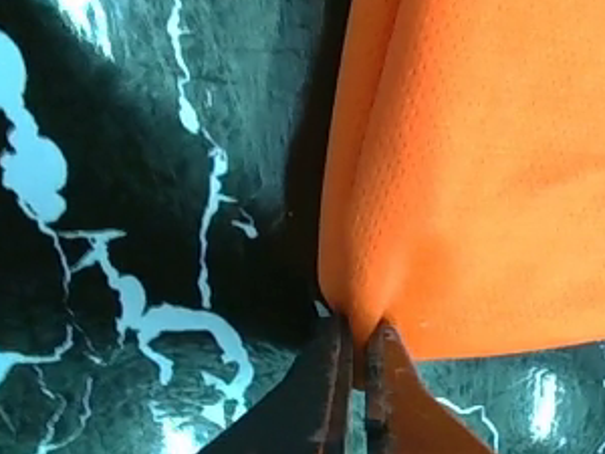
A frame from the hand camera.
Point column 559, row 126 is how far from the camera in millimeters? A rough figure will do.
128 mm
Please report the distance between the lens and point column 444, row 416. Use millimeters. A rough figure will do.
97 mm
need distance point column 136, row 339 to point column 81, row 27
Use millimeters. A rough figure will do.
51 mm
